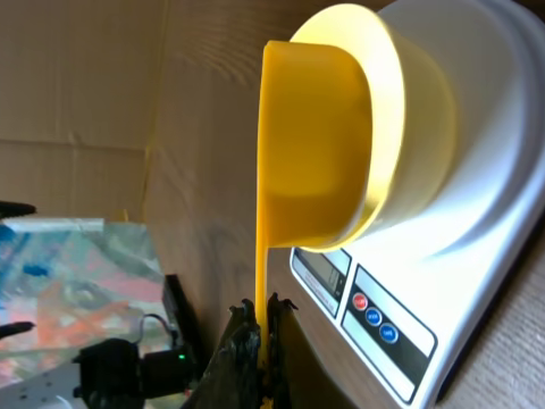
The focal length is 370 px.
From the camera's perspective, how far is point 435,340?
195mm

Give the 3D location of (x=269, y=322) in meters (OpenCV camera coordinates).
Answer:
(-0.001, 0.026, 0.083)

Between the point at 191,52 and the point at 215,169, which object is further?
the point at 191,52

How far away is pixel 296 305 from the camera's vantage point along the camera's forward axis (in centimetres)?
34.4

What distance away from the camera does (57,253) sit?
962 millimetres

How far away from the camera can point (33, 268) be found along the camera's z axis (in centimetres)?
95.1

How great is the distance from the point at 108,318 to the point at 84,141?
0.58 m

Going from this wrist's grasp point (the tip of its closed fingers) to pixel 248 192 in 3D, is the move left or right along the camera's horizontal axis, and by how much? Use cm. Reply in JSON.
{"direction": "left", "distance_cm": 2.4}

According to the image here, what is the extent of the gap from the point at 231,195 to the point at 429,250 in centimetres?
32.5

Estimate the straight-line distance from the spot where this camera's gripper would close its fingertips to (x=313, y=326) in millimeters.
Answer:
240

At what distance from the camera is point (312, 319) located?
1.059 feet

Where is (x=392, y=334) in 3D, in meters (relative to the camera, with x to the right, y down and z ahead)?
(0.071, 0.077, 0.223)

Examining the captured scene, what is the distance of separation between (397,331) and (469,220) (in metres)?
0.09

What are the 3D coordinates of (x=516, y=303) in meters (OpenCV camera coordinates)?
(0.117, 0.048, 0.183)

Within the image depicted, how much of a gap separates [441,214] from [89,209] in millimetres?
953

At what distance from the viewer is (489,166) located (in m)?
0.16

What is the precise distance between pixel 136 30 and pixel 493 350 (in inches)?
34.46

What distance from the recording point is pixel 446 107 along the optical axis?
0.16 metres

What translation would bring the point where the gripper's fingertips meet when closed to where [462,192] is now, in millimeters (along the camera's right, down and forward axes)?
(89, -40, 72)

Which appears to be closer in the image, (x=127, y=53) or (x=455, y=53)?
(x=455, y=53)

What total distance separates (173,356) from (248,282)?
0.21 m

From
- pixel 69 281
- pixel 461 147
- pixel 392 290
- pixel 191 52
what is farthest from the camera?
pixel 69 281

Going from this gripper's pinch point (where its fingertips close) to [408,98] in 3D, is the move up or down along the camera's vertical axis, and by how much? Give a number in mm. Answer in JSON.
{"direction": "up", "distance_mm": 73}

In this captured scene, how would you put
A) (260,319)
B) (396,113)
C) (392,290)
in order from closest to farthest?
(260,319) < (396,113) < (392,290)

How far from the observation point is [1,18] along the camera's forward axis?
690mm

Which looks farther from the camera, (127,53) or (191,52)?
(127,53)

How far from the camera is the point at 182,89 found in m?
0.69
